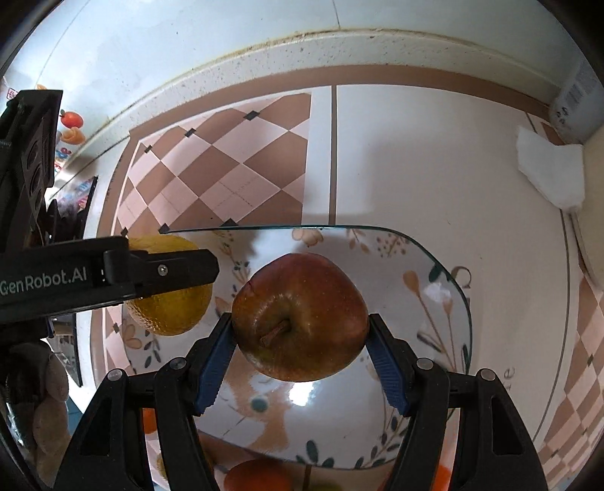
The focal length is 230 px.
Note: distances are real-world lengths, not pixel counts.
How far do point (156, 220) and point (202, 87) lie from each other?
0.172 metres

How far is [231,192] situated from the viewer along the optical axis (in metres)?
0.189

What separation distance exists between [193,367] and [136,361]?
16.2 centimetres

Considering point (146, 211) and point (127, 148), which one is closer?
point (146, 211)

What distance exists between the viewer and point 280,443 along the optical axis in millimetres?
123

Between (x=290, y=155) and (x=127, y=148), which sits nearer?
(x=290, y=155)

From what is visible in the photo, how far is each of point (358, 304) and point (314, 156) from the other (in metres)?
0.130

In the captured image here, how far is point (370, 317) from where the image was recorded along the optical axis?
99 millimetres

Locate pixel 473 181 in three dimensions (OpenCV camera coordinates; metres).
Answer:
(0.133, -0.058, 0.136)

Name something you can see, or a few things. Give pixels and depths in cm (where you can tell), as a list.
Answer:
- yellow fruit [169, 313]: 10.3 cm
- dark red apple [299, 317]: 8.6 cm
- tissue [551, 177]

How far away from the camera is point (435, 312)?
11.7cm

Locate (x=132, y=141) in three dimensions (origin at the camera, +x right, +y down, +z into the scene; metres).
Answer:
(-0.269, -0.185, 0.267)

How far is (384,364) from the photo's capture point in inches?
3.13

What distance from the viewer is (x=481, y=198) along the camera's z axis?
0.436 ft

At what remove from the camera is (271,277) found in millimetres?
95

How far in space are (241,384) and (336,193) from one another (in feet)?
0.515

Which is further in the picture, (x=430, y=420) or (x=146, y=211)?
(x=146, y=211)

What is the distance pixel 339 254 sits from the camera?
13.7cm
